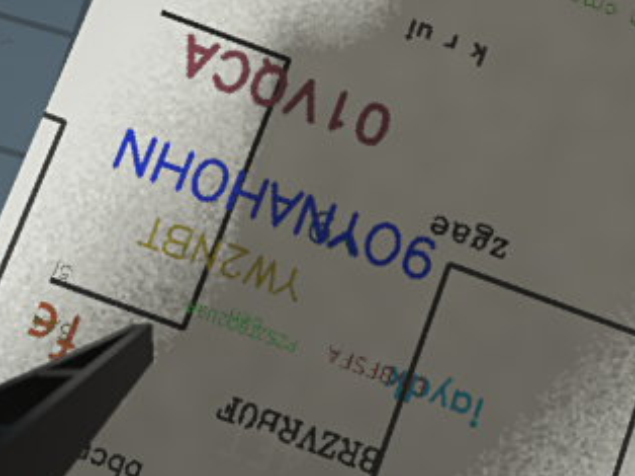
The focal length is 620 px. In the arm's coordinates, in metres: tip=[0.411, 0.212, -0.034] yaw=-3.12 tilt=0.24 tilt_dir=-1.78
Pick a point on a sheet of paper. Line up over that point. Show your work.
Sheet of paper: pixel (423, 175)
Spot straight below the gripper: (401, 318)
Offset right in the image ≈ 0.006 m
Offset up in the image ≈ 0.038 m
Image right, in the arm's axes = (cos(yaw), sin(yaw)) = (cos(-3.12), sin(-3.12)) = (-1.000, -0.022)
Image up, in the arm's axes = (-sin(yaw), cos(yaw)) = (0.022, -1.000)
Move = offset right × image right + offset up × image up = 0.006 × (-1.000, -0.022) + 0.038 × (0.022, -1.000) = (-0.005, -0.038) m
New position = tip + move = (0.411, 0.212) + (-0.005, -0.038) = (0.406, 0.174) m
Distance to move = √((-0.005)² + (-0.038)²) = 0.038 m
Already lined up (within 0.02 m)? 0.038 ≥ 0.02, so no
